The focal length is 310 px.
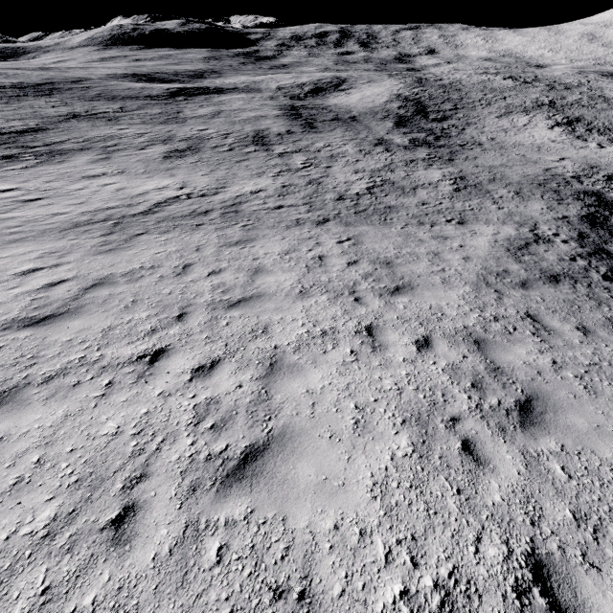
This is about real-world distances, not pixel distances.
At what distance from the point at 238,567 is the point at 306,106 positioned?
50.8 m

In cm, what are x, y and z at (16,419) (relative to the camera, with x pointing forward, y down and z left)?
(430, 158, 407)

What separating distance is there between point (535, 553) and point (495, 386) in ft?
8.24

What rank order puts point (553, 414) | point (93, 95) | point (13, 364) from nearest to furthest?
1. point (553, 414)
2. point (13, 364)
3. point (93, 95)

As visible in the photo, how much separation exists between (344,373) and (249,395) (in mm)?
1606

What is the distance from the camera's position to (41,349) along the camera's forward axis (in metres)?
5.69

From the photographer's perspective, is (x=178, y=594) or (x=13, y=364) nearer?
(x=178, y=594)

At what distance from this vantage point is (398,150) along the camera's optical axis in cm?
2705

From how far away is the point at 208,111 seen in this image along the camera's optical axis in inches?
1486

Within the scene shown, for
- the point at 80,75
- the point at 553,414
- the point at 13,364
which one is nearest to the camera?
the point at 553,414

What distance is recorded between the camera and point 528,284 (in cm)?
912

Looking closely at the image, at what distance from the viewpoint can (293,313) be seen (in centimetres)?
692

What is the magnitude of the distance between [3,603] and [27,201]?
718 inches

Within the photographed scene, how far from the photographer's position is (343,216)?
14.1 metres

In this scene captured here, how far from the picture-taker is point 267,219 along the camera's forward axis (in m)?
13.3

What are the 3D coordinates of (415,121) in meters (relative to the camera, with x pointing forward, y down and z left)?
(38.78, -23.45, -13.76)

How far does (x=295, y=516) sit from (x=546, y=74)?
9697cm

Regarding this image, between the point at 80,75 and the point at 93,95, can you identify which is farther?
the point at 80,75

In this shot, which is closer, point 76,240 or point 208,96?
point 76,240

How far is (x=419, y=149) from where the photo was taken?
1090 inches

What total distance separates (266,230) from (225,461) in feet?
32.1

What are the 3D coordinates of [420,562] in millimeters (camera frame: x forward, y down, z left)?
(2893, 2418, -1080)

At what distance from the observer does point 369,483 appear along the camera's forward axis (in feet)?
11.6
